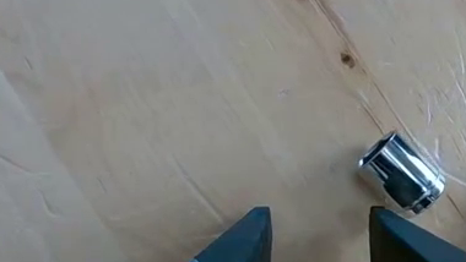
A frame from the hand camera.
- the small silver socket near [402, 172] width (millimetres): 15
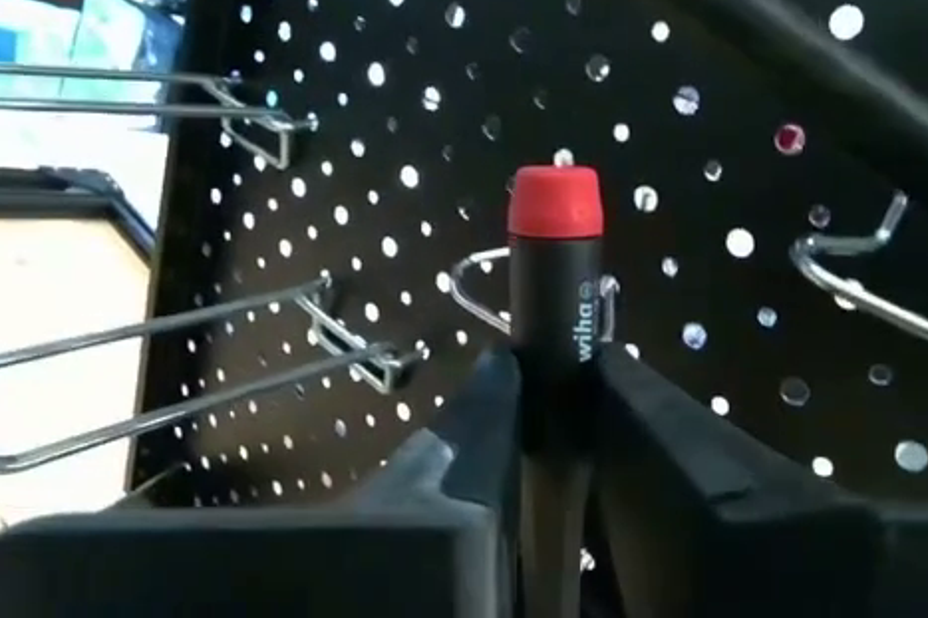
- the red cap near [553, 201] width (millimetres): 14
